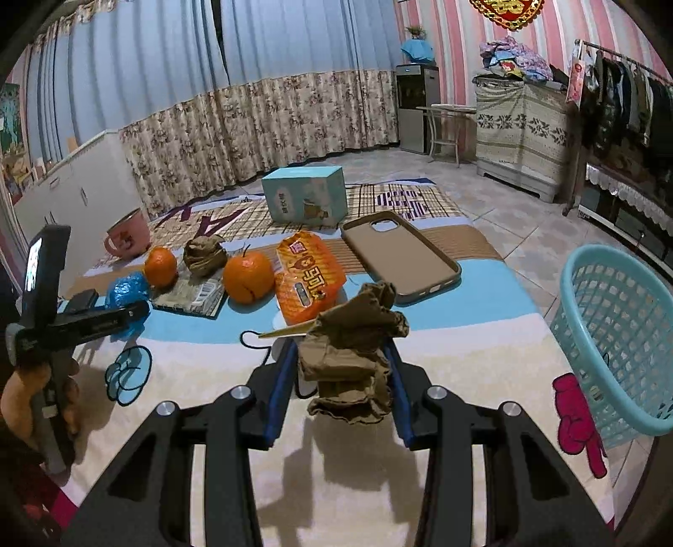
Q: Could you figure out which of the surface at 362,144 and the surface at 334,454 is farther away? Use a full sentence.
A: Looking at the surface at 362,144 and the surface at 334,454, the one further back is the surface at 362,144.
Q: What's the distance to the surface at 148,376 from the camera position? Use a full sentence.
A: The camera is separated from the surface at 148,376 by 173 millimeters.
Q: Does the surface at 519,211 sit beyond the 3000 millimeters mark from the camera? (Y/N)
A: N.
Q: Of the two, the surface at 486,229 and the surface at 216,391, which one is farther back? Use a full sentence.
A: Comparing the surface at 486,229 with the surface at 216,391, the object at greater depth is the surface at 486,229.
